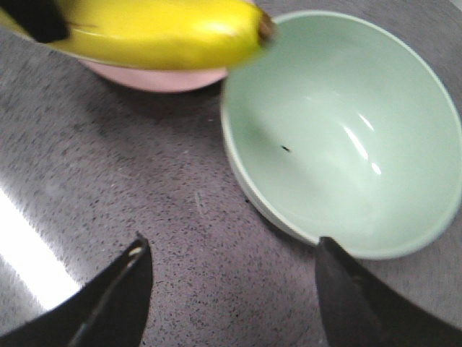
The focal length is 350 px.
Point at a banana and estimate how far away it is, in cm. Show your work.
Position in the image: (138, 34)
Endpoints: (70, 34), (271, 34)
Size in the image = 271 − 70 = 201 px
Real size ≈ 11.6 cm
Depth = focal length × real size ÷ size in the image = 350 × 11.6 ÷ 201 = 20.2 cm
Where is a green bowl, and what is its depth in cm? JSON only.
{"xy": [342, 124], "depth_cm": 36.2}
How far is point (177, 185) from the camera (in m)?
0.32
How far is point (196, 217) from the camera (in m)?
0.32
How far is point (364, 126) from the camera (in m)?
0.36
